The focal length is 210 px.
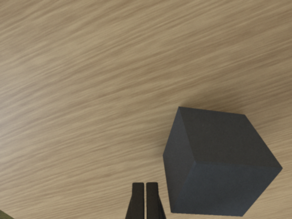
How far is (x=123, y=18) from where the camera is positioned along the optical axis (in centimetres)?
8.9

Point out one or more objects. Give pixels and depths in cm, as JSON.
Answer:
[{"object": "cube", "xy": [215, 163], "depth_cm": 8.6}]

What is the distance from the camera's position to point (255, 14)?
0.298ft

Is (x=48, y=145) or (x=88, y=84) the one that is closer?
(x=88, y=84)

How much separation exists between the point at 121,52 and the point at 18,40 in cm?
4.5

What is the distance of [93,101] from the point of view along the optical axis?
4.45 inches

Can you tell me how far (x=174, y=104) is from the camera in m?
0.117

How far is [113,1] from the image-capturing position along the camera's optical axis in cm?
8.5

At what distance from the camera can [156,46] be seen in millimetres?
97

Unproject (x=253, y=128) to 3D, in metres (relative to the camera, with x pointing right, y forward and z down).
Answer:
(0.057, 0.111, 0.010)

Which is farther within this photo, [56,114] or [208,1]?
[56,114]

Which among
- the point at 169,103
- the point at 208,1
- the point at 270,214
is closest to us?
the point at 208,1

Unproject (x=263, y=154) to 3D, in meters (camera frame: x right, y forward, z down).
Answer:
(0.053, 0.096, 0.020)

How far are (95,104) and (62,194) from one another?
90mm

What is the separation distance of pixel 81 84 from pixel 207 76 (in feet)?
0.209

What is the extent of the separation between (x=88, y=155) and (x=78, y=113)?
3.4 centimetres

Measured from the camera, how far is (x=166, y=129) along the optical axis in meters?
0.127

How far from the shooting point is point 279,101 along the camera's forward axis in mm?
119
